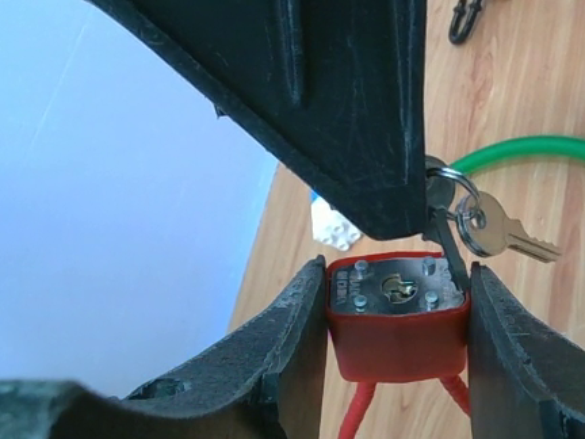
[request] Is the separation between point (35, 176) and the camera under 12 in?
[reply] no
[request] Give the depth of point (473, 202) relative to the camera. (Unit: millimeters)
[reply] Roughly 125 mm.
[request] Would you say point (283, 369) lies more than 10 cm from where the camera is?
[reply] no
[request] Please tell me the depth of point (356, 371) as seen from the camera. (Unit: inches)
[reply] I'd estimate 5.4 in.
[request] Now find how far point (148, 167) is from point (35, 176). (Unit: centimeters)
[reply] Looks like 10.4 cm.
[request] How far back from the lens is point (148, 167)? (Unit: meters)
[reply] Estimated at 0.665 m.
